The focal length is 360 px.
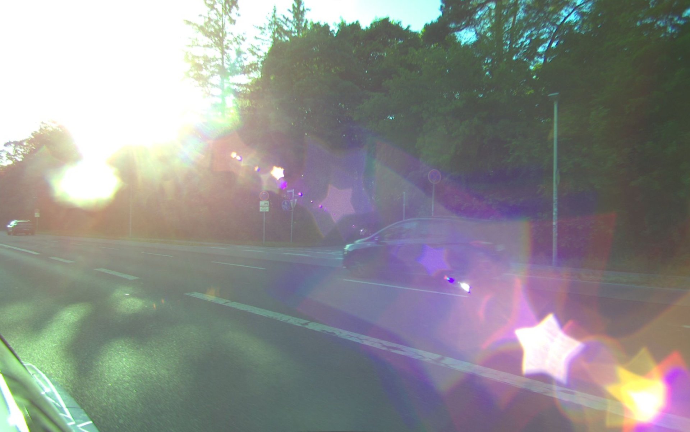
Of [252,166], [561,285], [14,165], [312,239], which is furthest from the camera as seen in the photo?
[14,165]

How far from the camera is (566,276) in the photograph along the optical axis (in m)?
6.13

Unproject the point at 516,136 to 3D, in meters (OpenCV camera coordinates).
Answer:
(7.92, -3.41, 16.06)

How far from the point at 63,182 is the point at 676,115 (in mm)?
56537

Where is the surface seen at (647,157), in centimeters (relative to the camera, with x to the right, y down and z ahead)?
(1038, -188, 1211)

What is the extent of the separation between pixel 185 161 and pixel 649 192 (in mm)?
29556

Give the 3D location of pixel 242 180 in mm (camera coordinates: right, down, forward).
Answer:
(-6724, -2281, 24720)

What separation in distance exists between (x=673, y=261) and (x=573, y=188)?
355 cm

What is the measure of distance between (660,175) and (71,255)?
23.2 metres

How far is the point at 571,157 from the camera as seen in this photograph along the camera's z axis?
43.6ft

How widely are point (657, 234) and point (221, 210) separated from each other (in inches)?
987

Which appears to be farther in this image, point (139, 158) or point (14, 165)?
point (14, 165)

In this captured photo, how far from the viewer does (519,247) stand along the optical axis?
6.34 meters

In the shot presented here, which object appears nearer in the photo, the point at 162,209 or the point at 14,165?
the point at 162,209

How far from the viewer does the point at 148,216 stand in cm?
3787

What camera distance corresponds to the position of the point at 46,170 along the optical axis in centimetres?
4568

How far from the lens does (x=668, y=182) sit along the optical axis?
11.9 meters

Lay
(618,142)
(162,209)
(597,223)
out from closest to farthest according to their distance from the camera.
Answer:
(597,223) → (618,142) → (162,209)

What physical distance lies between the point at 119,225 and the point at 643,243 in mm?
45777

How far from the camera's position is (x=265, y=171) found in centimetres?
2441

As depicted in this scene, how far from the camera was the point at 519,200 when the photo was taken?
49.6 ft

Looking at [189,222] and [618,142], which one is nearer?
[618,142]

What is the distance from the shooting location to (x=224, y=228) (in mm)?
27894
